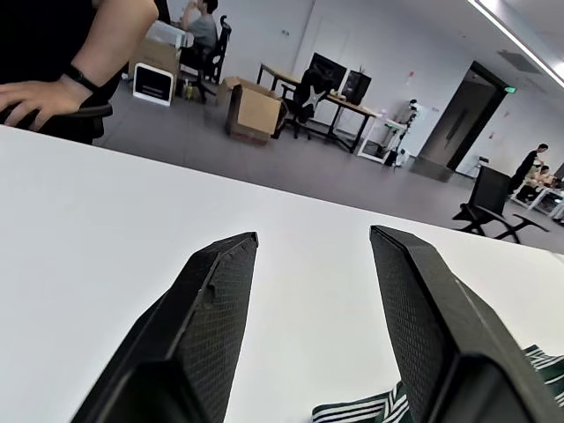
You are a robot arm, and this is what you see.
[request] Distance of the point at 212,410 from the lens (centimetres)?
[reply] 6.2 centimetres
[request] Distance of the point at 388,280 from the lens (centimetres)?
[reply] 8.3 centimetres
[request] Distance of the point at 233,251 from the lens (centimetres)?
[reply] 7.7 centimetres
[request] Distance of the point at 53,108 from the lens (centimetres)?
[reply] 52.1 centimetres
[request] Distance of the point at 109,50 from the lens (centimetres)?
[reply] 56.3 centimetres
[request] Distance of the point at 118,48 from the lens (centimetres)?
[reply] 57.0 centimetres
